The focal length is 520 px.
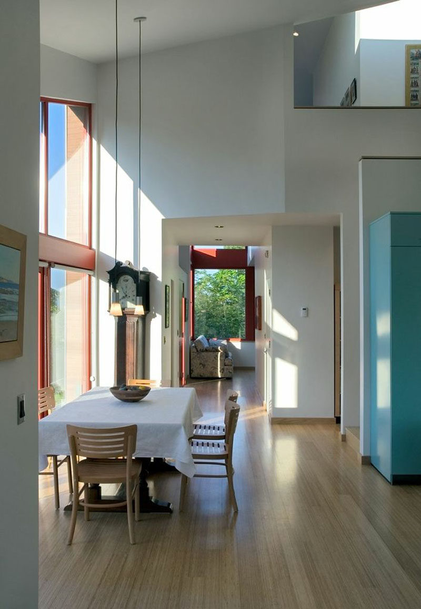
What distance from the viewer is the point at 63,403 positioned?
251 inches

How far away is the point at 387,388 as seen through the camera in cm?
484

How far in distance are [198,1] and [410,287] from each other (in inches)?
146

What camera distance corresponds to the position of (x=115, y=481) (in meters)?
3.56

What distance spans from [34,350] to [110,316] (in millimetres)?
4776

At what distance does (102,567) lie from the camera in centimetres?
319

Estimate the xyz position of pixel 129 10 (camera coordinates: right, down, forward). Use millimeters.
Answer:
(-852, -3078, 5395)

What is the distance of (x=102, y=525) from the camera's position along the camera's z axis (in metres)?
3.86

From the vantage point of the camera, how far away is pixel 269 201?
6387mm

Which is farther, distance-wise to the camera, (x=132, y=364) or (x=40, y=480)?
(x=132, y=364)

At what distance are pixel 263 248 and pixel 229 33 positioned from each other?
3.77 metres

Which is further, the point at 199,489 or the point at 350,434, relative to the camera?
the point at 350,434

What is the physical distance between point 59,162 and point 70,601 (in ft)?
15.9

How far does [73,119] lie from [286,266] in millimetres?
3454

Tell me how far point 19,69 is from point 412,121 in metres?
5.54

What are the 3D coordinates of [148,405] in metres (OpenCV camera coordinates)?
(-0.54, 0.88, 4.49)

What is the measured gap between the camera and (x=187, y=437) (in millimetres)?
3816

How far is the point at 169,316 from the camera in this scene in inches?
314

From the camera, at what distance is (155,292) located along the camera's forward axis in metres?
6.90

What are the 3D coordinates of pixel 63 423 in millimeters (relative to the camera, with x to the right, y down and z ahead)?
(-1099, 887, 3850)

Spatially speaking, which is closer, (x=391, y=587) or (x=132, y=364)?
(x=391, y=587)

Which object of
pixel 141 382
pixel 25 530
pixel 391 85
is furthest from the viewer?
pixel 391 85

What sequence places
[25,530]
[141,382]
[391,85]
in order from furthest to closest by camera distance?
1. [391,85]
2. [141,382]
3. [25,530]
